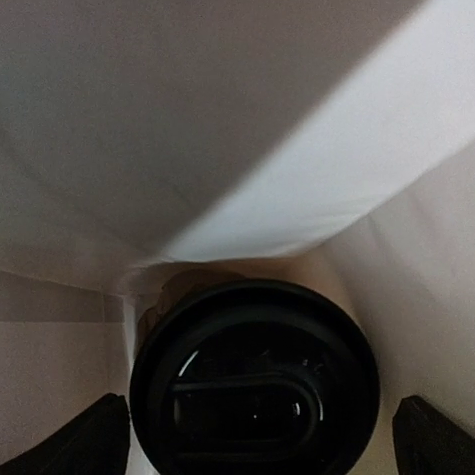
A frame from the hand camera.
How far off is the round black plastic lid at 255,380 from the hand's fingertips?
about 0.5 in
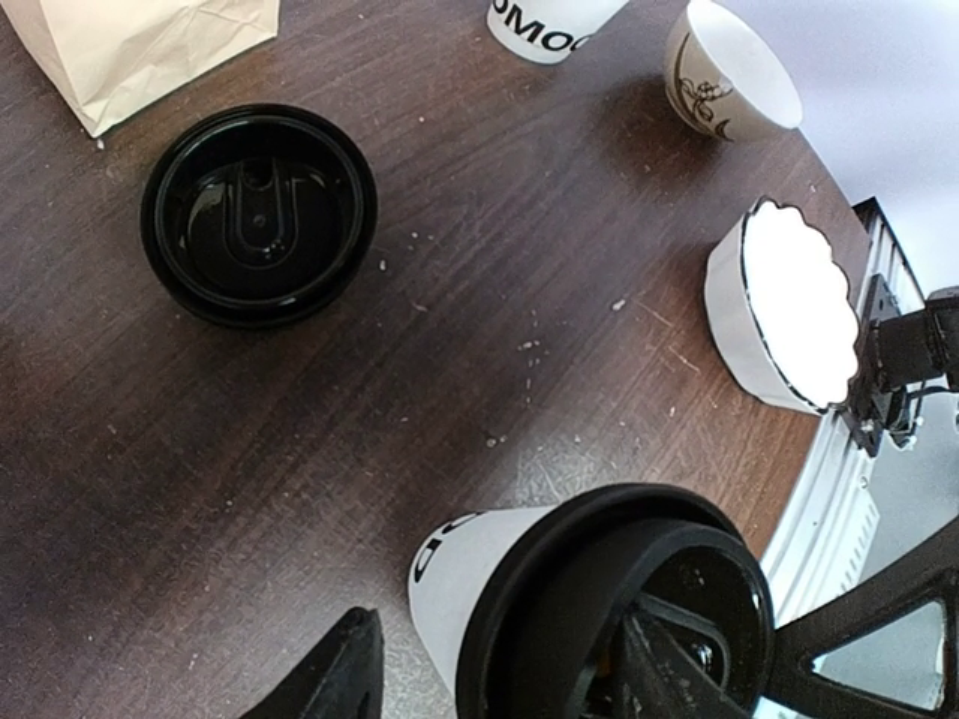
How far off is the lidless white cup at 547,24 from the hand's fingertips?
about 11.7 in
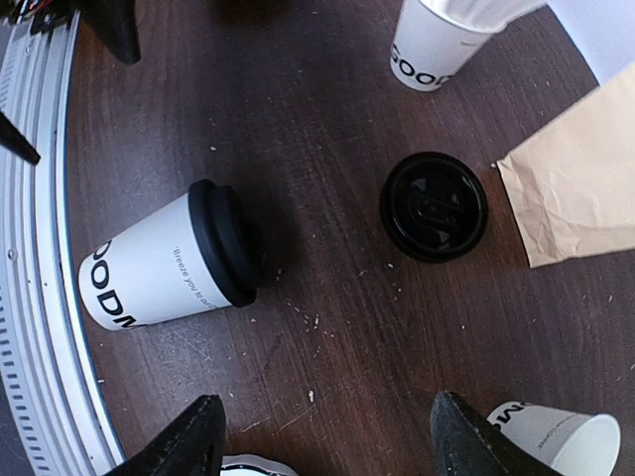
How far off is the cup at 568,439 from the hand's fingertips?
about 7.6 in
